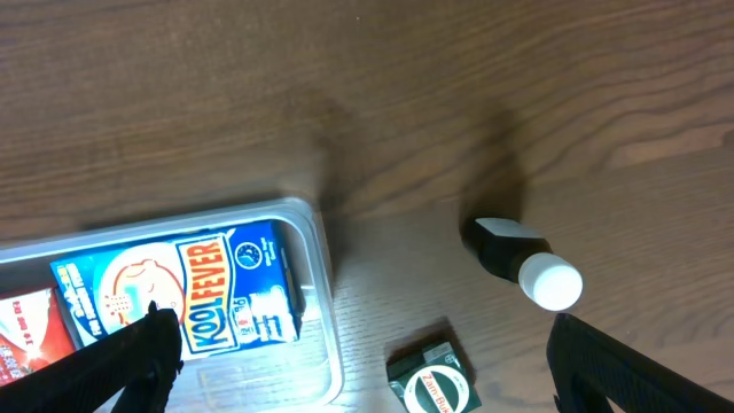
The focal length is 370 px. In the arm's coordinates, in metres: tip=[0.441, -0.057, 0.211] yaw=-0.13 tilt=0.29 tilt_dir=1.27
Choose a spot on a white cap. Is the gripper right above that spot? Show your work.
White cap: pixel (548, 279)
Going straight down, the gripper lands at: (351, 209)
Error right in the picture ≈ 0.110 m
Error up in the picture ≈ -0.023 m
Picture right, in the arm's axes = (cos(yaw), sin(yaw)) = (cos(-0.13), sin(-0.13)) = (0.992, -0.130)
Picture up, in the arm's axes = (-sin(yaw), cos(yaw)) = (0.130, 0.992)
Move = error right × picture right + error up × picture up = 0.110 × (0.992, -0.130) + (-0.023) × (0.130, 0.992) = (0.106, -0.037) m
New position = tip + move = (0.441, -0.057) + (0.106, -0.037) = (0.547, -0.094) m
Distance to move = √(0.106² + (-0.037)²) = 0.112 m
Lined up (within 0.02 m)? 0.112 ≥ 0.02, so no
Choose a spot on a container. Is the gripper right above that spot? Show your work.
Container: pixel (281, 378)
Going straight down, the gripper lands at: (351, 209)
Error right in the picture ≈ -0.065 m
Error up in the picture ≈ -0.160 m
Picture right, in the arm's axes = (cos(yaw), sin(yaw)) = (cos(-0.13), sin(-0.13)) = (0.992, -0.130)
Picture up, in the arm's axes = (-sin(yaw), cos(yaw)) = (0.130, 0.992)
Move = error right × picture right + error up × picture up = -0.065 × (0.992, -0.130) + (-0.160) × (0.130, 0.992) = (-0.085, -0.150) m
New position = tip + move = (0.441, -0.057) + (-0.085, -0.150) = (0.356, -0.207) m
Distance to move = √((-0.085)² + (-0.150)²) = 0.172 m
Lined up (within 0.02 m)? 0.172 ≥ 0.02, so no
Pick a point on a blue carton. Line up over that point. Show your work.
Blue carton: pixel (212, 273)
Going straight down, the gripper lands at: (351, 209)
Error right in the picture ≈ -0.109 m
Error up in the picture ≈ -0.047 m
Picture right, in the arm's axes = (cos(yaw), sin(yaw)) = (cos(-0.13), sin(-0.13)) = (0.992, -0.130)
Picture up, in the arm's axes = (-sin(yaw), cos(yaw)) = (0.130, 0.992)
Move = error right × picture right + error up × picture up = -0.109 × (0.992, -0.130) + (-0.047) × (0.130, 0.992) = (-0.114, -0.032) m
New position = tip + move = (0.441, -0.057) + (-0.114, -0.032) = (0.327, -0.089) m
Distance to move = √((-0.114)² + (-0.032)²) = 0.118 m
Lined up already (within 0.02 m)? 0.118 ≥ 0.02, so no
